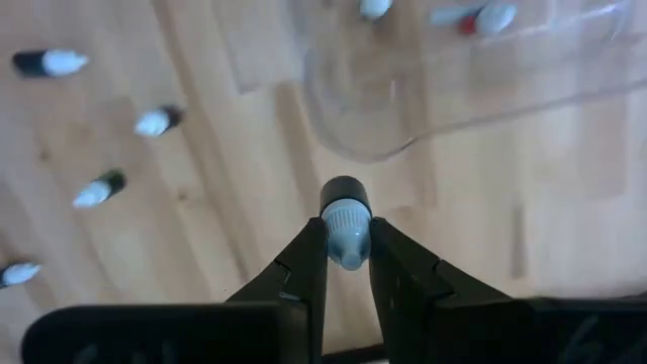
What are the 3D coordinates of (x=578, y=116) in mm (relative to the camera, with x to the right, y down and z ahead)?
(213, -53, 270)

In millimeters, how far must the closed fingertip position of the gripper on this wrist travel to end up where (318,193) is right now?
183

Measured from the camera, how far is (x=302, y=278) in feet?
0.220

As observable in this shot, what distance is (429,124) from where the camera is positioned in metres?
0.272

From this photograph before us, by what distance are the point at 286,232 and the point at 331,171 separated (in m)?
0.071

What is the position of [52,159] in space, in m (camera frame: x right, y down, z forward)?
(-0.233, -0.019, 0.281)

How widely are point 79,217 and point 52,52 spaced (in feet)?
0.472

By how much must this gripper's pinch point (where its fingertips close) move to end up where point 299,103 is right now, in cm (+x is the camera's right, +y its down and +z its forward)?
(-2.8, -8.1, 15.8)

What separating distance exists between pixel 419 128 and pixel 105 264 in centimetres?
31.8

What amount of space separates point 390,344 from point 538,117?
0.870 feet

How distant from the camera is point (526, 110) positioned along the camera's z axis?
26.8 cm

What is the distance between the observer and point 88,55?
25.4cm

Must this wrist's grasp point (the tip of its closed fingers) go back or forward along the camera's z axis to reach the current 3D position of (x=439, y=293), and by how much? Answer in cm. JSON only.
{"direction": "back", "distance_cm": 4.9}

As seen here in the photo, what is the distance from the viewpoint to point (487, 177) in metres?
0.287

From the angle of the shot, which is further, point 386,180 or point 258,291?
point 386,180

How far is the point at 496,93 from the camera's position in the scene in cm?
26.4

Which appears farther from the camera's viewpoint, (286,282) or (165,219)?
(165,219)

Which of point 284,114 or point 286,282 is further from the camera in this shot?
point 284,114

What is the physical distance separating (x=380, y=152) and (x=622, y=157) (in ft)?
0.689

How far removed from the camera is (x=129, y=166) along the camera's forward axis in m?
0.283

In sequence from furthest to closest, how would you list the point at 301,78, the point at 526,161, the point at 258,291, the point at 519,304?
the point at 526,161 → the point at 301,78 → the point at 258,291 → the point at 519,304

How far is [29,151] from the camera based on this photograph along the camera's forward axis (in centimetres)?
27.9

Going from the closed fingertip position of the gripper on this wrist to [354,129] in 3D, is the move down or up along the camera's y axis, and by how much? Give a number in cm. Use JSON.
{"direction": "up", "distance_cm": 6.1}

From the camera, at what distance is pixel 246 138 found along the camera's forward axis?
27.6cm

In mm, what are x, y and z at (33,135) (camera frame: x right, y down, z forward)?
(-243, -38, 274)

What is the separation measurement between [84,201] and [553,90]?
379 mm

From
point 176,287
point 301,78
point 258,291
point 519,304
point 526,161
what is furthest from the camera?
point 176,287
